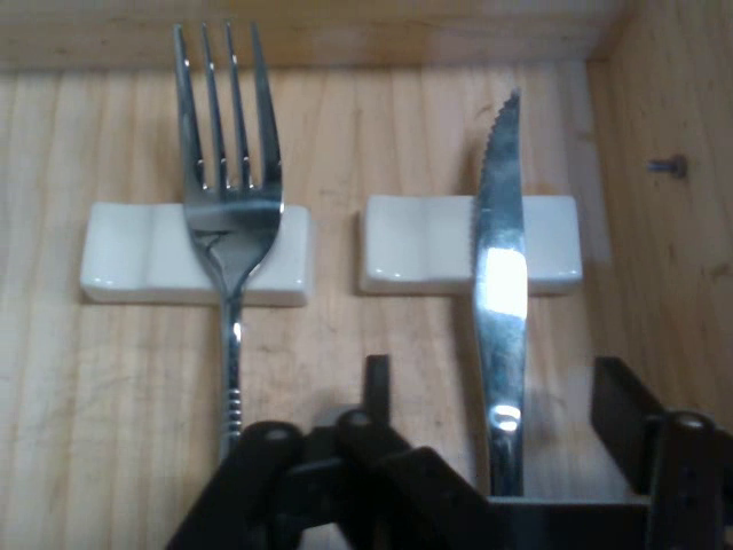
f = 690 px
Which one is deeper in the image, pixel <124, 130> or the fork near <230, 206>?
That's pixel <124, 130>.
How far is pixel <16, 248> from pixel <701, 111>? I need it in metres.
Around 0.229m.
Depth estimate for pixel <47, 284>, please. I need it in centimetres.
Roughly 24.5cm.
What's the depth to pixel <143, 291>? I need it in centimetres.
It's roughly 23.1cm from the lens.
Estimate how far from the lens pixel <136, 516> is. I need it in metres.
Its depth is about 0.223m.
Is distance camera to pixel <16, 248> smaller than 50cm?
yes
